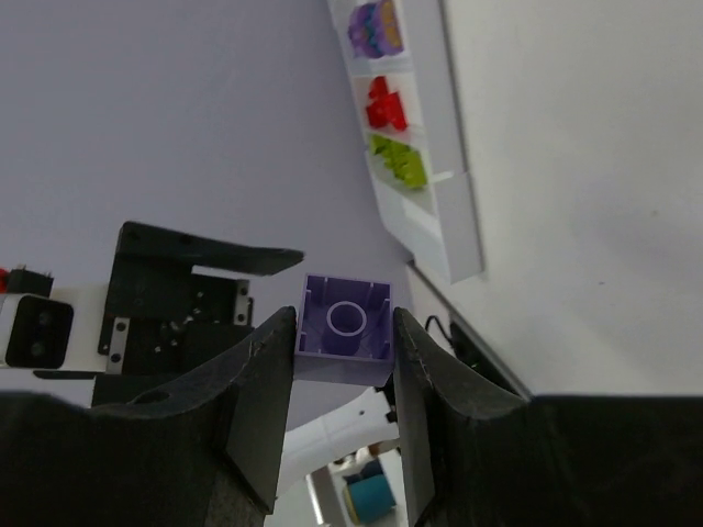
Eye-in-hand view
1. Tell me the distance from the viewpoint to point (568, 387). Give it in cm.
41.3 cm
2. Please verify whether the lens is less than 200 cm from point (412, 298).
Yes
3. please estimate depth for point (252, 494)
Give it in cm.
8.7 cm
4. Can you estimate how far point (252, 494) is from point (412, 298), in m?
0.814 m
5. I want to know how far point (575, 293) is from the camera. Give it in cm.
35.1 cm
